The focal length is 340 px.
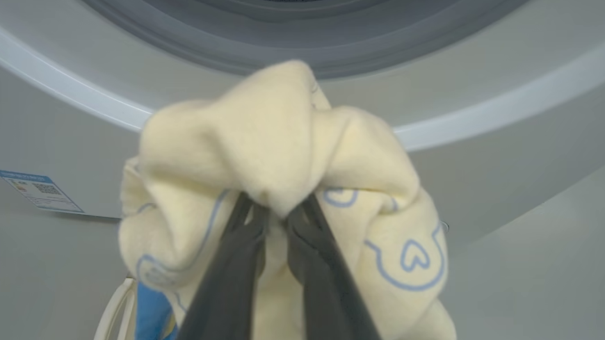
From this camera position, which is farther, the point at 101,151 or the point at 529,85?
the point at 101,151

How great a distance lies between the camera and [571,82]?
0.22 m

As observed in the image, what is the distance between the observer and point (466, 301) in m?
0.49

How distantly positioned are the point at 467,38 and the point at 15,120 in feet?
1.13

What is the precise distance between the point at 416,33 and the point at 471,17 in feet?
0.10

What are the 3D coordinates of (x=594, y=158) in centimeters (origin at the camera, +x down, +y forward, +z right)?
(-0.9, 29.3, 24.1)

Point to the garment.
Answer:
(278, 128)

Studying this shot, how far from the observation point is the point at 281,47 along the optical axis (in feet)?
0.72

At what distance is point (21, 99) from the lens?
0.23m

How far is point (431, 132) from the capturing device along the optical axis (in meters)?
0.27

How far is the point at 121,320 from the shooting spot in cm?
29.6

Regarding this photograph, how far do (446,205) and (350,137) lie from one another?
0.31 m

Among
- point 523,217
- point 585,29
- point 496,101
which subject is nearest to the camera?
point 585,29

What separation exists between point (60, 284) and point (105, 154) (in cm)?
22.8

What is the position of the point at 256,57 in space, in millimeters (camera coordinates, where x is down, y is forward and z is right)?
(-76, 225, -31)

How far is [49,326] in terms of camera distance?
1.279ft

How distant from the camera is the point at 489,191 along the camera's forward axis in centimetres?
34.7

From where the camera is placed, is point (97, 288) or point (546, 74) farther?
point (97, 288)
